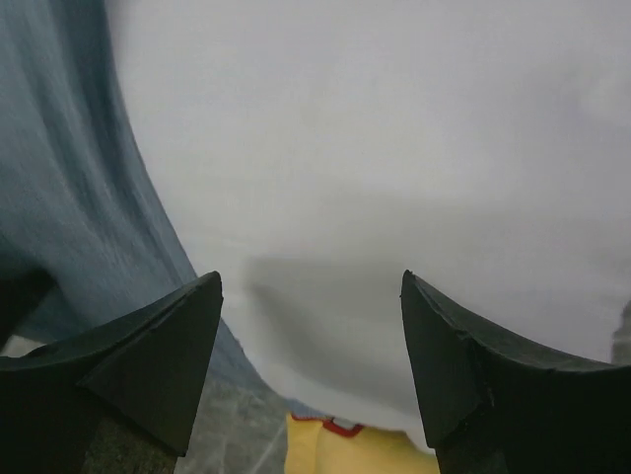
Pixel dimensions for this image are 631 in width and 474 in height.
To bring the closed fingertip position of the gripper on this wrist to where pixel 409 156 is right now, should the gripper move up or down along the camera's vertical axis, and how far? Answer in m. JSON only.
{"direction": "up", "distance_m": 0.054}

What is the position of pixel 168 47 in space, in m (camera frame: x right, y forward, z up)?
(-0.073, 0.180, 0.088)

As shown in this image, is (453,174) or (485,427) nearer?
(485,427)

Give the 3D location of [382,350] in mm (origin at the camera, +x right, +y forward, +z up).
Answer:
(33, 220, -65)

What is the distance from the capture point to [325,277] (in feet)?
0.667

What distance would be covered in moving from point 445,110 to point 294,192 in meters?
0.079

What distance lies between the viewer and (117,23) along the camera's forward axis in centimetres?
17.5

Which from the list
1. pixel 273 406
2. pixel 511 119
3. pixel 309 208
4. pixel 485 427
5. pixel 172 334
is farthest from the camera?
pixel 273 406

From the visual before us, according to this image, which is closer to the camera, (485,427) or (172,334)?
(485,427)

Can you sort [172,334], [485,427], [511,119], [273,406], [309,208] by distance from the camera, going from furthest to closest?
[273,406]
[309,208]
[511,119]
[172,334]
[485,427]

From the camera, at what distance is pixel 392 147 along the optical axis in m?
0.177

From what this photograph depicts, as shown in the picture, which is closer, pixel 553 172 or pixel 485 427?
pixel 485 427

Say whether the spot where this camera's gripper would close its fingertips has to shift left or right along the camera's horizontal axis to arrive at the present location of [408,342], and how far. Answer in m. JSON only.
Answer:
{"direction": "right", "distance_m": 0.035}

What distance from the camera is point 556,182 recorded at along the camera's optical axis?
0.166 m

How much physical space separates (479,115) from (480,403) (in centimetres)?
13.2

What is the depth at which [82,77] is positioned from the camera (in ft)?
0.597

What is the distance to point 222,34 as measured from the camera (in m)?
0.176

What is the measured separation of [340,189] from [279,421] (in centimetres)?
26.5

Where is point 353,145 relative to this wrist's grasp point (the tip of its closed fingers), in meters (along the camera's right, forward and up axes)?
(0.019, 0.032, 0.060)

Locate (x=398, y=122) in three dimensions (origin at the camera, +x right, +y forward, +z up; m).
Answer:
(0.034, 0.175, 0.051)

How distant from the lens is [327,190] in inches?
7.39

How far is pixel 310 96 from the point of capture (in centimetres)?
18.0

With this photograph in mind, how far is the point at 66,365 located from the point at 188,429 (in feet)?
0.210

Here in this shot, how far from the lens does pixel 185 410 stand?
0.113 metres

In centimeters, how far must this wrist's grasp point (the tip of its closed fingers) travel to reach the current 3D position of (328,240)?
4.8

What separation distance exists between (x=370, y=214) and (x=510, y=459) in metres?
0.128

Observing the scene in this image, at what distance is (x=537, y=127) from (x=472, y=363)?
0.423 feet
